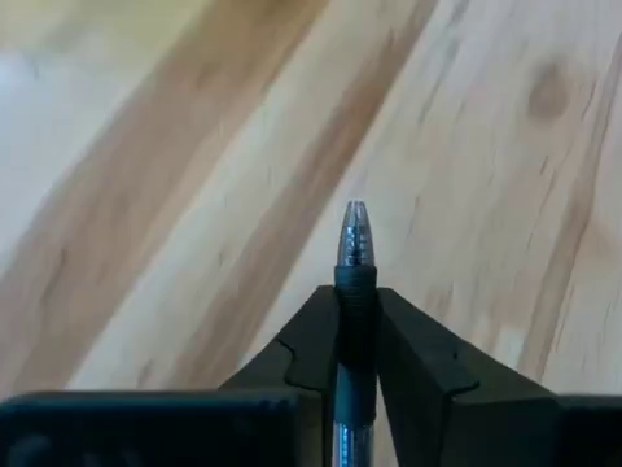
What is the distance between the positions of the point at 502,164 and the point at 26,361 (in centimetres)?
19.1

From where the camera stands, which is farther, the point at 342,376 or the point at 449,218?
the point at 449,218

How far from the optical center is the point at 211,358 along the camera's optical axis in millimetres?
140

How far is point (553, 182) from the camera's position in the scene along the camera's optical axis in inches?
7.08

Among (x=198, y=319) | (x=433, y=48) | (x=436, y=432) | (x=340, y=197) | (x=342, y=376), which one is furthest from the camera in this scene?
(x=433, y=48)

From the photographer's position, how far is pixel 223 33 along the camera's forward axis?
0.18m

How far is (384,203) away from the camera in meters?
0.17

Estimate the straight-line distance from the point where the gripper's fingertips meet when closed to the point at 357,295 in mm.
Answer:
10

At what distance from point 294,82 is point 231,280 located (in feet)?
0.29

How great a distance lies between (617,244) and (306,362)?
0.17 m

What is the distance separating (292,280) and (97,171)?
0.08 m

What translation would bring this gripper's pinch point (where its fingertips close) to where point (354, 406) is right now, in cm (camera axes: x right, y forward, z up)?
(-0.3, -0.8, -2.2)

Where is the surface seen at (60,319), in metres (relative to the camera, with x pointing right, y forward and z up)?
(-0.081, 0.137, -0.028)

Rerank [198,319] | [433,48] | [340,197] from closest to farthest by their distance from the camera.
[198,319]
[340,197]
[433,48]

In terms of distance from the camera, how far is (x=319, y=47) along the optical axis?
18.6 cm

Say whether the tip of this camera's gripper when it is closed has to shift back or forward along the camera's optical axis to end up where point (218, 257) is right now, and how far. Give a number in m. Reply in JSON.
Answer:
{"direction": "forward", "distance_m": 0.042}

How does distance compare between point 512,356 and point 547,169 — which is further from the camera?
point 547,169

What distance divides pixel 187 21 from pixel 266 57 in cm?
3.7

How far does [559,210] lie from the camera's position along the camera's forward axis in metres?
0.18

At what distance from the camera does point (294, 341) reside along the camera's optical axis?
0.07 metres

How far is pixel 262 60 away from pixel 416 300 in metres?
0.12

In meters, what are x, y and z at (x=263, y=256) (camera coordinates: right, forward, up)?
(-0.017, 0.153, -0.008)

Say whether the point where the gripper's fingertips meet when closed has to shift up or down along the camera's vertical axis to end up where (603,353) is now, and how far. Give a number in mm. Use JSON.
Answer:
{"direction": "down", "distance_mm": 27}

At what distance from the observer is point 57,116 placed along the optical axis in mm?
160

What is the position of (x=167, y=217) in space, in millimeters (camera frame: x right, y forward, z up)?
(-52, 153, 6)

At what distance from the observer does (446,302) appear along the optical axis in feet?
0.51
